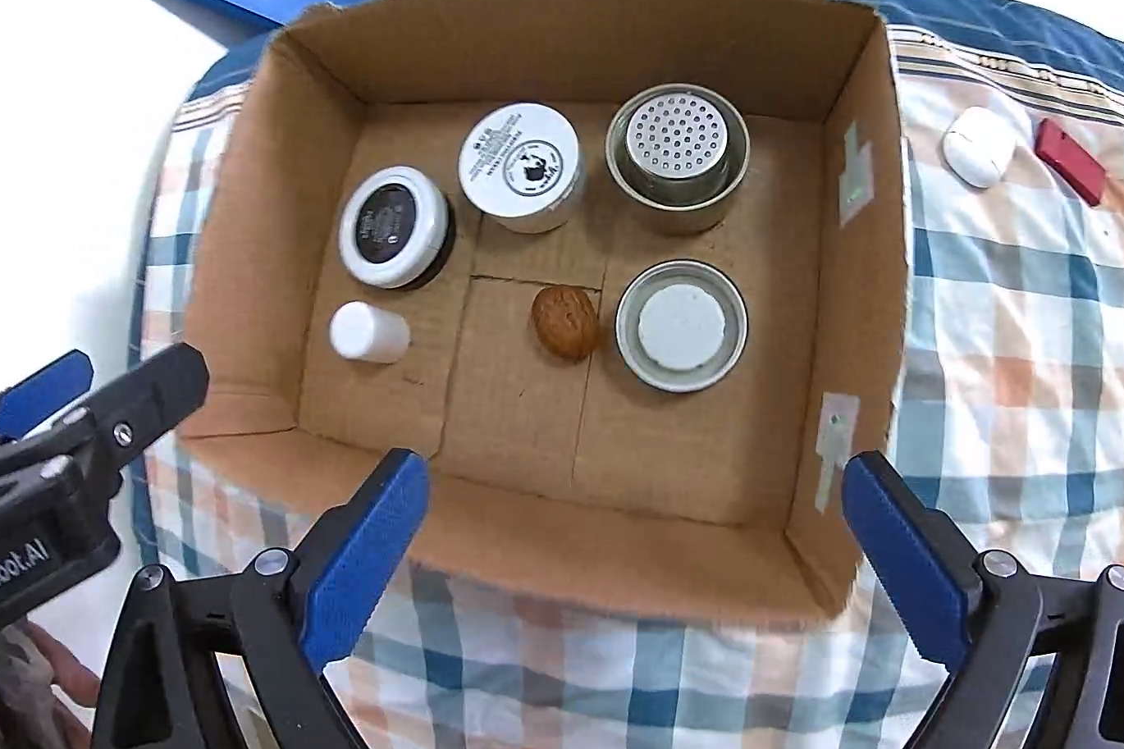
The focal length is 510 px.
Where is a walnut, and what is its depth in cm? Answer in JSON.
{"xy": [565, 321], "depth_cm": 25.3}
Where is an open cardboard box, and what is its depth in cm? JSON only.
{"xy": [555, 60], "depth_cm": 25.4}
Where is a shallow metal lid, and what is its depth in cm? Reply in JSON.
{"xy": [682, 323], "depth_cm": 24.5}
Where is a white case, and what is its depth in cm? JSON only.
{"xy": [978, 146], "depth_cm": 25.1}
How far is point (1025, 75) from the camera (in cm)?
25.4
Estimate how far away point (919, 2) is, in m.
0.272
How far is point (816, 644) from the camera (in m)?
0.235
